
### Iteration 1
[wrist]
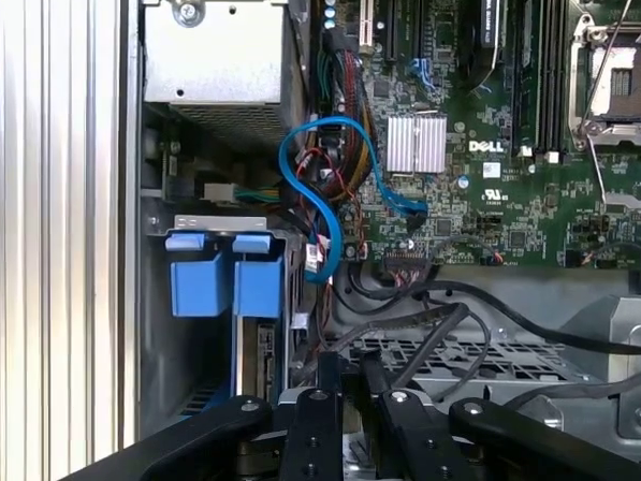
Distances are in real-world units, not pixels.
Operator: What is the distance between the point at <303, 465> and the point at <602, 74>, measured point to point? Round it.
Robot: It's about 36cm.
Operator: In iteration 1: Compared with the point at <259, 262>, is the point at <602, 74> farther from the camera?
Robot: Yes

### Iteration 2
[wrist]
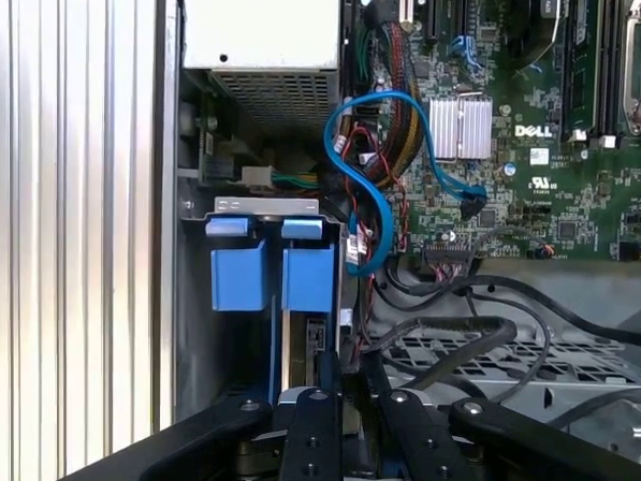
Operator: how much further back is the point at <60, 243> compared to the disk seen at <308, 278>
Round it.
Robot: The point at <60, 243> is 16cm farther back.
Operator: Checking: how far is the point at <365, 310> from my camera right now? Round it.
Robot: About 25cm from the camera.
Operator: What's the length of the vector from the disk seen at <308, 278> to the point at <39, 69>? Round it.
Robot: 31cm or so.
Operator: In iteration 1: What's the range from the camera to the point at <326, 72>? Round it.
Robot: Looks like 30cm.
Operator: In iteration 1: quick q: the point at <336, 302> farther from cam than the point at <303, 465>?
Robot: Yes
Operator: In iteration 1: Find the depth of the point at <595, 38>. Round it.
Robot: About 32cm.
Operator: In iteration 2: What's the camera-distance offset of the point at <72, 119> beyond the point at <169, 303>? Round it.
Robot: by 16cm
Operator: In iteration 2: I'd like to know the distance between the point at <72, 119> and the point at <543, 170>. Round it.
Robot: Straight line: 36cm.
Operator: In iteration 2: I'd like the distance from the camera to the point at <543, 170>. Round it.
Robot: The camera is 31cm from the point at <543, 170>.
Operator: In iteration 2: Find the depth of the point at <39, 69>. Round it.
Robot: Approximately 33cm.
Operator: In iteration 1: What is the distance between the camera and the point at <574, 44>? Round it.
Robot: 32cm, roughly.
